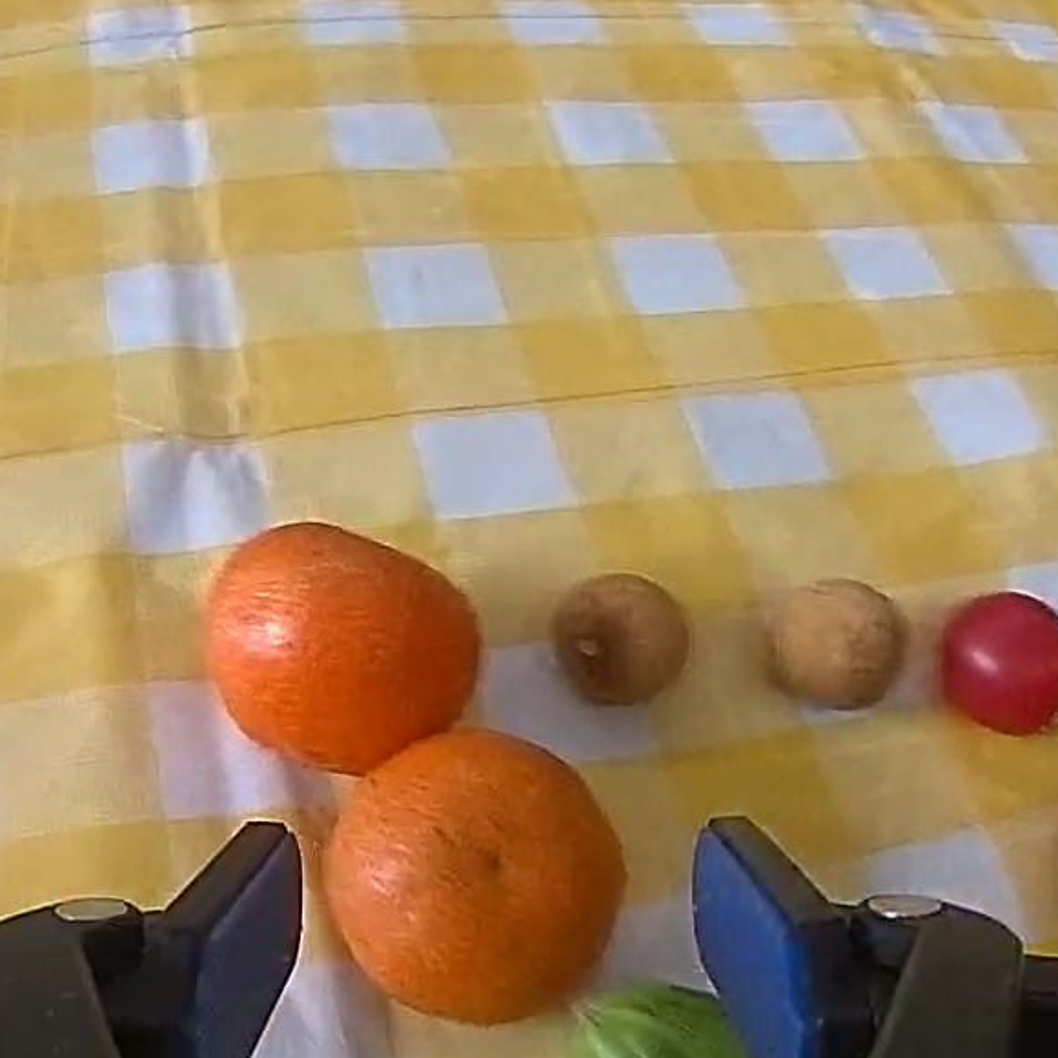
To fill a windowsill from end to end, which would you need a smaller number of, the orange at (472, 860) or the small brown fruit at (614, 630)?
the orange
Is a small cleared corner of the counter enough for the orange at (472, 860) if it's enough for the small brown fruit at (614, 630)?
no
